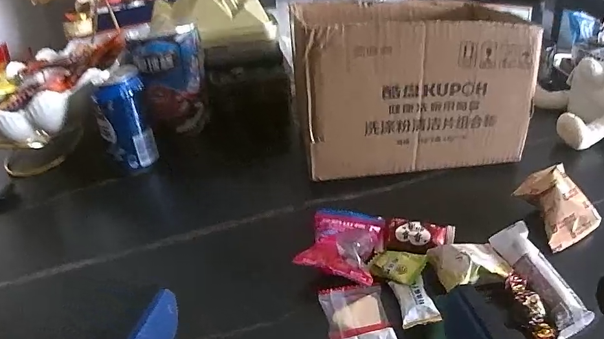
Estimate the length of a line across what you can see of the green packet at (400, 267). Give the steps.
Actual size: about 3.9 cm
Edges: (370, 263), (422, 271)
Size in pixels = sqrt((422 - 370)^2 + (271 - 263)^2) = 53 px
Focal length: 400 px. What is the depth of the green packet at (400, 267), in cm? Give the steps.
Distance = focal length * actual size / size in pixels = 400 * 3.9 / 53 = 29.4 cm
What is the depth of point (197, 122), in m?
0.49
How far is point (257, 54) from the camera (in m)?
0.49
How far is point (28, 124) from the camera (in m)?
0.37
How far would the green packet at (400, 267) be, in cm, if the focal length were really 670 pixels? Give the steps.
Distance = focal length * actual size / size in pixels = 670 * 3.9 / 53 = 49.3 cm
